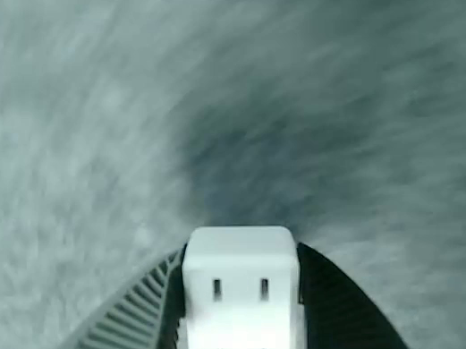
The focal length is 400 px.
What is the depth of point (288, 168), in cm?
13.0
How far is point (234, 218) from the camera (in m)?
0.137
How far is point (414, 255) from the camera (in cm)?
14.0
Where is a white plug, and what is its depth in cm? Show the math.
Pixel: (240, 268)
Endpoints: (186, 315), (295, 315)
Size in the image = 295 − 186 = 109 px
Physical size ≈ 3.0 cm
Distance = focal length × physical size ÷ size in the image = 400 × 3.0 ÷ 109 = 11.0 cm
